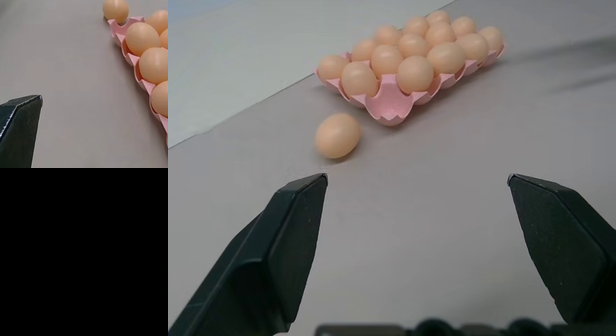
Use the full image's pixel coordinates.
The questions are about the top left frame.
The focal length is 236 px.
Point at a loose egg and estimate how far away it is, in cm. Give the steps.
Location: (116, 8)
Edge pixels: (103, 4), (129, 13)
Span in pixels = √((129 − 103)² + (13 − 4)²) = 28 px
True span ≈ 4.3 cm
Depth = focal length × true span ÷ span in pixels = 236 × 4.3 ÷ 28 = 36.2 cm
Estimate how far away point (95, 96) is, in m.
0.279
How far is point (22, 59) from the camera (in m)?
0.308
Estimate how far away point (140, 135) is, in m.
0.249
